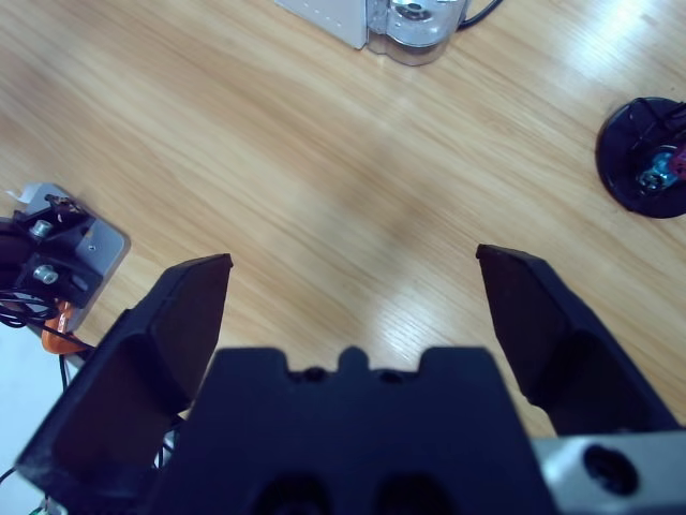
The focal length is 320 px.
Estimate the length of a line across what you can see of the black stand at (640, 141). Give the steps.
Real size ≈ 10.5 cm
Opposite edges: (640, 98), (640, 214)
Apparent size = 214 − 98 = 116 px
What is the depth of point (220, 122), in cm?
30.5
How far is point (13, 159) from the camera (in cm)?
31.4
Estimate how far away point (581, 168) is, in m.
0.288
